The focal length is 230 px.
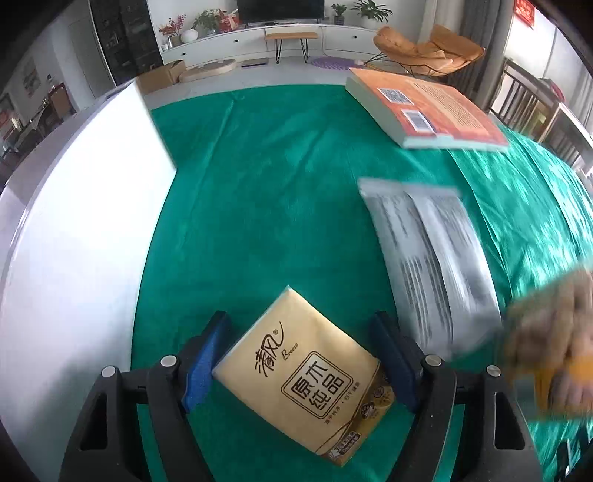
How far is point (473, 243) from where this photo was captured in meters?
0.119

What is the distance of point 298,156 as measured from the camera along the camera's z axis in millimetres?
175

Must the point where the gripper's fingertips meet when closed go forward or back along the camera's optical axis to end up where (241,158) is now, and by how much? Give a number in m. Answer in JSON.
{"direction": "forward", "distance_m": 0.046}

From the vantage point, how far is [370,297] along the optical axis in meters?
0.123

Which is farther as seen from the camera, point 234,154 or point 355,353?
point 234,154

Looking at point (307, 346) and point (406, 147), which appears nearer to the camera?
point (307, 346)

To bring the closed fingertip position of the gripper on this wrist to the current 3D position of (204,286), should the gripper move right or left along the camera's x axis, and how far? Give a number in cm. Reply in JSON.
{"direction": "left", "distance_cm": 5.7}

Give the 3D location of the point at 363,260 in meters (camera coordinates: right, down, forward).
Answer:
(0.038, 0.004, 0.133)

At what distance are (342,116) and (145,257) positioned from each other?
224 mm

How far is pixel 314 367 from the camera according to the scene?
0.084m

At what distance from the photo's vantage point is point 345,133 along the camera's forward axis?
19.0 cm

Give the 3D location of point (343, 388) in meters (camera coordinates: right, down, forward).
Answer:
(0.018, 0.055, 0.080)

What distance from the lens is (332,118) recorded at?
20.3 centimetres

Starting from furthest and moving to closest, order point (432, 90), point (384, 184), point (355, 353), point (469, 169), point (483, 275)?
point (432, 90) → point (469, 169) → point (384, 184) → point (483, 275) → point (355, 353)

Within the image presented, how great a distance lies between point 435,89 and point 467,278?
286mm

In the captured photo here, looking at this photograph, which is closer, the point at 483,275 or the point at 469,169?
the point at 483,275

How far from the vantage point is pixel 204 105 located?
0.233 m

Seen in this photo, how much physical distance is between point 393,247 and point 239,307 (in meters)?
0.091

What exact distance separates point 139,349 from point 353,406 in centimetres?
12.7

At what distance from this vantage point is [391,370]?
0.078 metres

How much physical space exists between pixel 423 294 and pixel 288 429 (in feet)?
0.299

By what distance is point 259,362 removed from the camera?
0.281 ft

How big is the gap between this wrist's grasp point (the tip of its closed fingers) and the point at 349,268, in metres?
0.039

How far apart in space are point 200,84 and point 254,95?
2.031m

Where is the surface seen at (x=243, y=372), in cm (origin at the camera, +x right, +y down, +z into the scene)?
(-2.3, 4.8, 8.4)

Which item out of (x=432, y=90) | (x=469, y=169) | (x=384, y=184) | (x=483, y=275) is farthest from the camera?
(x=432, y=90)

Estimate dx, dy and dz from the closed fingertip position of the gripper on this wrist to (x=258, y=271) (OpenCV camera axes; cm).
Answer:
(-2.4, -2.5, 0.0)
